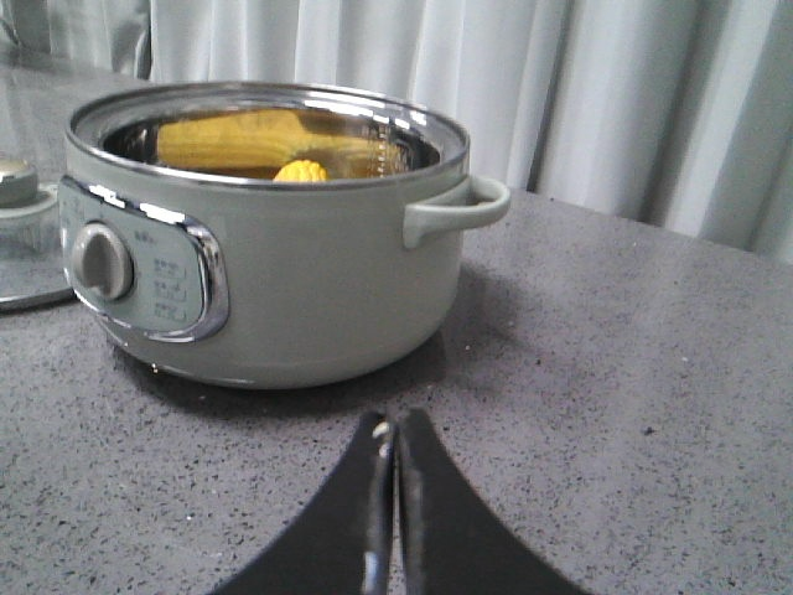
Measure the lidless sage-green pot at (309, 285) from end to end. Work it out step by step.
Real size ≈ 21.8 cm
Opposite edges: (61, 235), (461, 235)
Size in the image = 461 - 61 = 400 px
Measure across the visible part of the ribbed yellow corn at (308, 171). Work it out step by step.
Real size ≈ 3.7 cm
Opposite edges: (279, 171), (326, 171)
Size in the image = 326 - 279 = 47 px
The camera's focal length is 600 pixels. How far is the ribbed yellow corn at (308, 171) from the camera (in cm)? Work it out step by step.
Distance = focal length × real size / size in the image = 600 × 3.7 / 47 = 47.2 cm
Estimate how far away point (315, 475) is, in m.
0.30
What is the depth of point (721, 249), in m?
0.62
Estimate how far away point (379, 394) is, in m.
0.36
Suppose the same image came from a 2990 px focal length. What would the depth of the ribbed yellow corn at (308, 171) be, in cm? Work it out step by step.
Distance = focal length × real size / size in the image = 2990 × 3.7 / 47 = 235.4 cm
